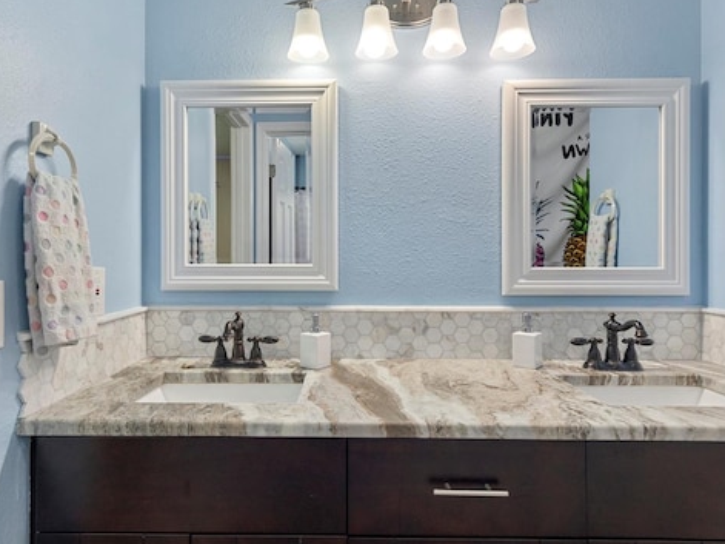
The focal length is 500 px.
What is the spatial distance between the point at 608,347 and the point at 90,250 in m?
1.40

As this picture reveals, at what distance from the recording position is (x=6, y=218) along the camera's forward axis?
2.99ft

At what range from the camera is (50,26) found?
1042mm

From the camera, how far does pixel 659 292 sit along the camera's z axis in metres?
1.57

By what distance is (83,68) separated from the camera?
1.18m

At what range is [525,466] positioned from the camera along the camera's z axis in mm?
975

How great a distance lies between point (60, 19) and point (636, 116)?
1585 millimetres

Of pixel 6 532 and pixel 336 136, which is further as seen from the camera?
pixel 336 136

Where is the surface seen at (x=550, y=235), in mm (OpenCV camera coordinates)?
(568, -113, 1560)

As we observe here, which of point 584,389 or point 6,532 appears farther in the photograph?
point 584,389

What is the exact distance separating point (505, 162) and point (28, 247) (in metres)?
1.28

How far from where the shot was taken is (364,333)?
5.13 feet

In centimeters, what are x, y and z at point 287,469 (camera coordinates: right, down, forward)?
(-15, 38, 97)

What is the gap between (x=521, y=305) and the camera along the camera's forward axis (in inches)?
62.3

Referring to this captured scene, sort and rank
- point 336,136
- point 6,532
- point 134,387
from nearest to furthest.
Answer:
point 6,532 < point 134,387 < point 336,136

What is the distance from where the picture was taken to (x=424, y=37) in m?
1.58

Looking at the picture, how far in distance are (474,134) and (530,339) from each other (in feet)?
2.10

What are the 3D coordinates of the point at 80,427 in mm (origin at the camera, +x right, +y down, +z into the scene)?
(-542, 299, 941)

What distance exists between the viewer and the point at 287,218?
1.55 meters

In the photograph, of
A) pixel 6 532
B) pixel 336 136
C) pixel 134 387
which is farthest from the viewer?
pixel 336 136

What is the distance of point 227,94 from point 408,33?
0.60 m

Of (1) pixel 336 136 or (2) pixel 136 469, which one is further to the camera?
(1) pixel 336 136

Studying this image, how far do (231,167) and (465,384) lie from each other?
3.07ft
